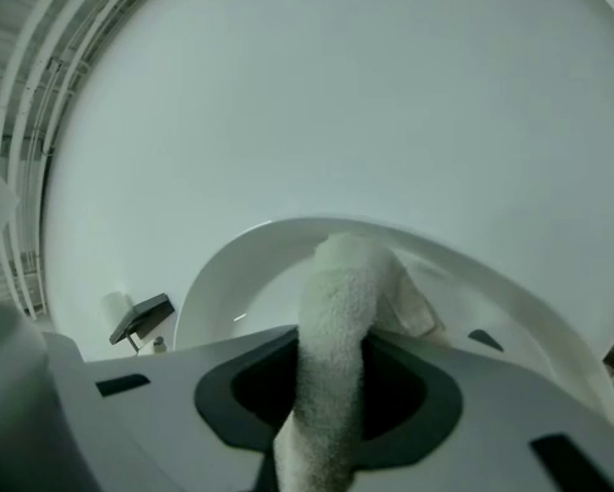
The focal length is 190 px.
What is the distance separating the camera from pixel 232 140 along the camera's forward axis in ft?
0.950

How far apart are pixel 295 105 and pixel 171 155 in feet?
0.909

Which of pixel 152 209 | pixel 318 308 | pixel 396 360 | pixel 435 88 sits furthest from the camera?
pixel 152 209

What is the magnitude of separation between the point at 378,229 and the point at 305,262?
0.226 feet

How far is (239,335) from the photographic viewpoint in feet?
0.568

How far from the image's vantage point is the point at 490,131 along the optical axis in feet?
0.546

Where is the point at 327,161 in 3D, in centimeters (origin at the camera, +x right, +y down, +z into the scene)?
(2.7, -11.7, 24.7)

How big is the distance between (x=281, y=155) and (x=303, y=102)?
90 mm

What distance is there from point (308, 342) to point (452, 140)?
286 mm

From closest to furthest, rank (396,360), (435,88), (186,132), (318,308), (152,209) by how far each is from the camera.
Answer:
(396,360)
(318,308)
(435,88)
(186,132)
(152,209)

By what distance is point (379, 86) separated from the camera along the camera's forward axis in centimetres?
20.4

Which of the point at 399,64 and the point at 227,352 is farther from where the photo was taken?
the point at 399,64

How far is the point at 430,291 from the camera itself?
0.387 feet

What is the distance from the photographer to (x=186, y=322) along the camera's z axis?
15.5 centimetres

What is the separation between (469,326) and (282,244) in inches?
6.14

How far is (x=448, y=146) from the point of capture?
19.1cm

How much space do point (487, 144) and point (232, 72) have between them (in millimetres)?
451

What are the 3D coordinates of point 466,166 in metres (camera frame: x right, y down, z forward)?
(0.209, -0.104, 0.188)

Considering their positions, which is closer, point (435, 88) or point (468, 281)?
point (468, 281)

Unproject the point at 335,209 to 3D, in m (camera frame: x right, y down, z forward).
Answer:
(0.039, -0.050, 0.256)

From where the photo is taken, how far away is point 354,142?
0.231m

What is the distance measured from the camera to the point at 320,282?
9.7cm
